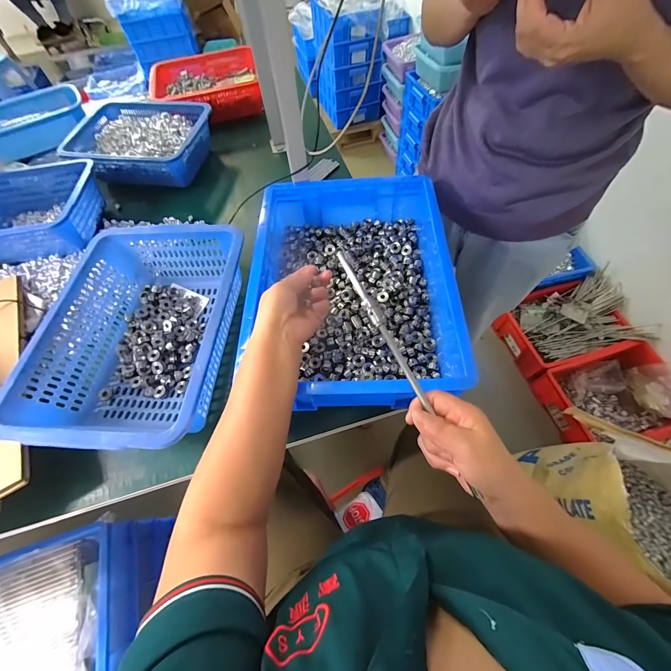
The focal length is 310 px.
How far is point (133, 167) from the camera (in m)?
0.734
